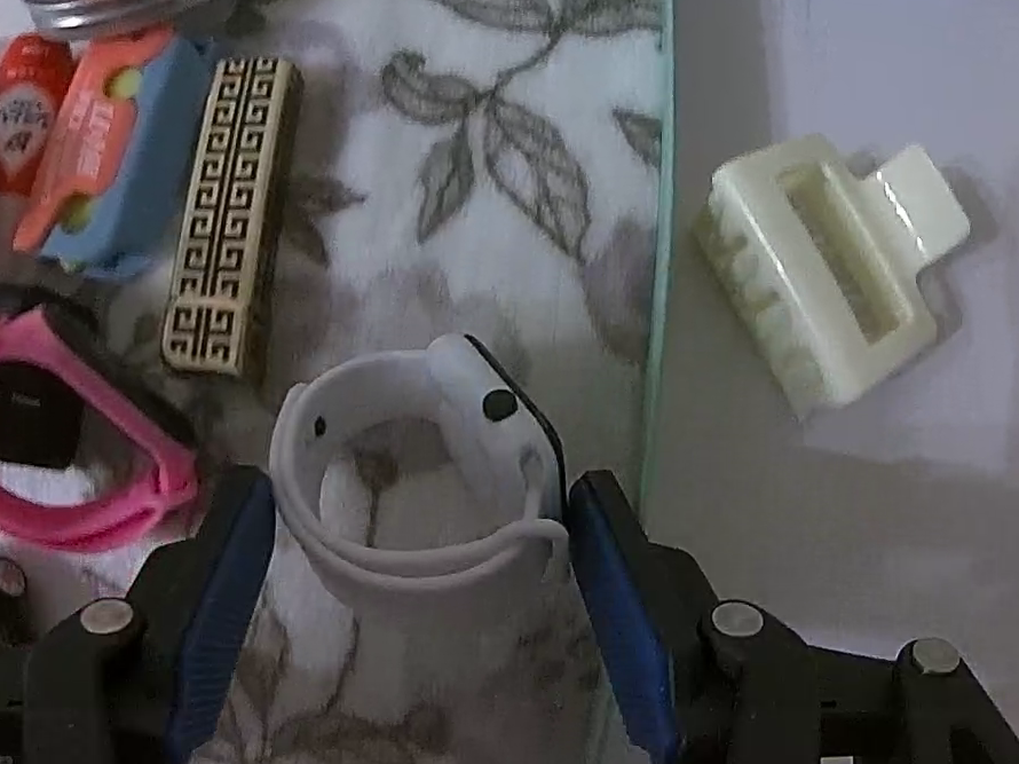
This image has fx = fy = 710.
### Versus the pink watch, is the white smartwatch further right or further left in the image?
right

### Is a finger opening of 3 cm wide enough for the white smartwatch? (Y/N)
N

